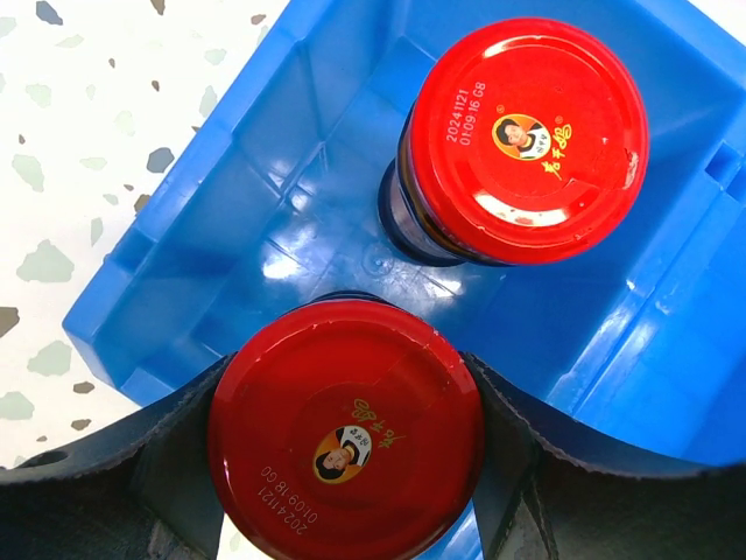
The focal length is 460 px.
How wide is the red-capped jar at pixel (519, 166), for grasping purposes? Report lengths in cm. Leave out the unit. 6.4
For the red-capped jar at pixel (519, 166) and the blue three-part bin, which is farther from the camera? blue three-part bin
